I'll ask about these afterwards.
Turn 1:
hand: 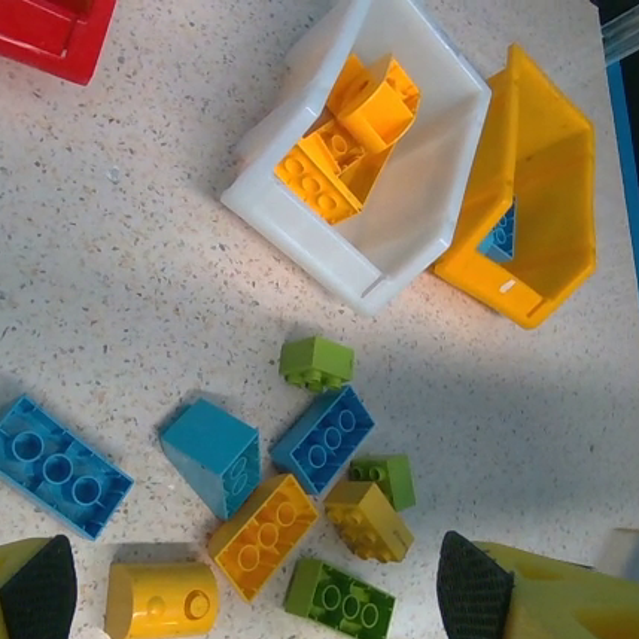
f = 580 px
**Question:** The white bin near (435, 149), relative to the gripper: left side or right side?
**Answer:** Relative to the gripper, the white bin near (435, 149) is on the right.

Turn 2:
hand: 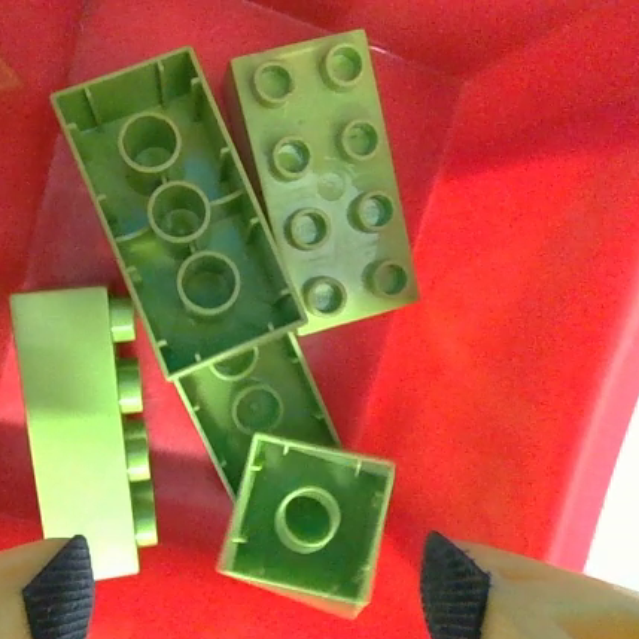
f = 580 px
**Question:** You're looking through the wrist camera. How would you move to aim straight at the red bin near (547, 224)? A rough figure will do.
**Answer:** Getting the TCP in line with the red bin near (547, 224) takes 2 in to the right and 2 in up.

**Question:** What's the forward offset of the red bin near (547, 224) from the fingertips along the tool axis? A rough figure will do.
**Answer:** In the pointing direction, the distance still to close between the jaws and the red bin near (547, 224) is 2 in.

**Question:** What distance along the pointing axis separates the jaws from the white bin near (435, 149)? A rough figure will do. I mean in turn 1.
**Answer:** Only counting the approach direction, the white bin near (435, 149) is forward of the fingertip plane by 14 in.

